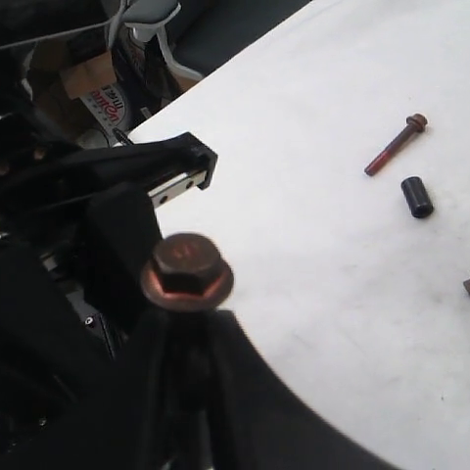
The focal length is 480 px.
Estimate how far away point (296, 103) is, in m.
0.57
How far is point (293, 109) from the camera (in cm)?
56.4
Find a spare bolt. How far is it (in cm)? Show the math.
Pixel: (395, 146)
Endpoints: (365, 174), (423, 116)
Span in pixels = √((423 − 365)² + (174 − 116)²) = 82 px
True span ≈ 7.5 cm
Distance = focal length × true span / span in pixels = 480 × 7.5 / 82 = 43.9 cm
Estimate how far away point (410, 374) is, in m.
0.34
